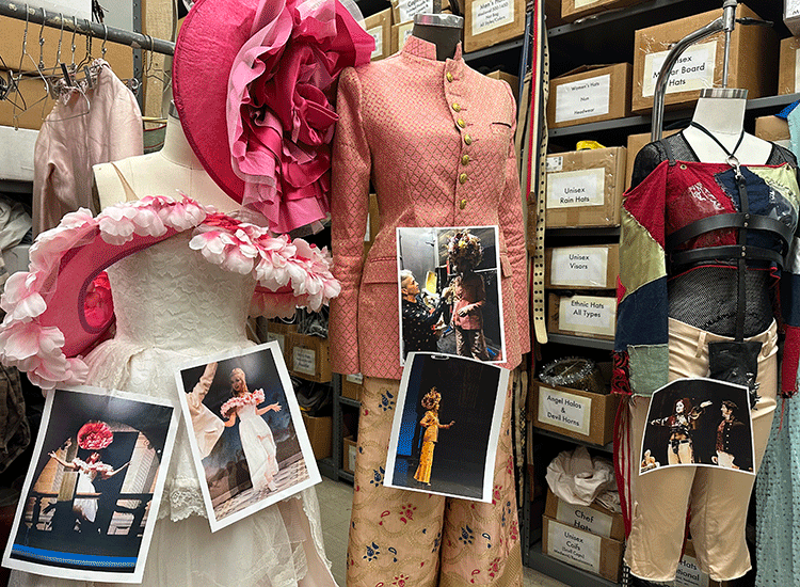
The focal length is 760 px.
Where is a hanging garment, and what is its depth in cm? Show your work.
Position in the image: (82, 145)
Endpoints: (33, 233), (121, 81)
Apparent span = √((121 - 33)² + (233 - 81)²) = 176 px
Real span ≈ 45.6 cm
Distance from the camera = focal length · real span / apparent span = 760 · 45.6 / 176 = 196.9 cm
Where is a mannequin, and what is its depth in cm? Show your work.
Position in the image: (162, 173)
Endpoints: (94, 172), (238, 204)
Apparent span = √((238 - 94)² + (204 - 172)²) = 148 px
Real span ≈ 28.1 cm
Distance from the camera = focal length · real span / apparent span = 760 · 28.1 / 148 = 144.3 cm
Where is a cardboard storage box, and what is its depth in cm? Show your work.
Position in the image: (704, 60)
Endpoints: (634, 68), (777, 51)
Apparent span = √((777 - 634)² + (68 - 51)²) = 144 px
Real span ≈ 41.5 cm
Distance from the camera = focal length · real span / apparent span = 760 · 41.5 / 144 = 219.0 cm
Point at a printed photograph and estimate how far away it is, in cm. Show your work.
Position in the image: (244, 433)
Endpoints: (234, 357), (257, 510)
Apparent span = √((257 - 234)² + (510 - 357)²) = 155 px
Real span ≈ 27.8 cm
Distance from the camera = focal length · real span / apparent span = 760 · 27.8 / 155 = 136.3 cm
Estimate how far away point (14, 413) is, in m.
1.77
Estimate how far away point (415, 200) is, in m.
1.65
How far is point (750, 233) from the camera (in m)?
1.81
